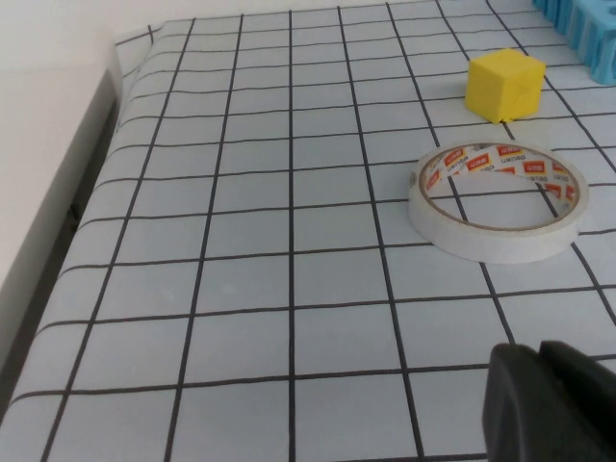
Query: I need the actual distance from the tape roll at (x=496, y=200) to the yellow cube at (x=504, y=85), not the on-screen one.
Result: roughly 93 mm
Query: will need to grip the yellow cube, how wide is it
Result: roughly 49 mm
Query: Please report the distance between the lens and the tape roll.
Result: roughly 342 mm
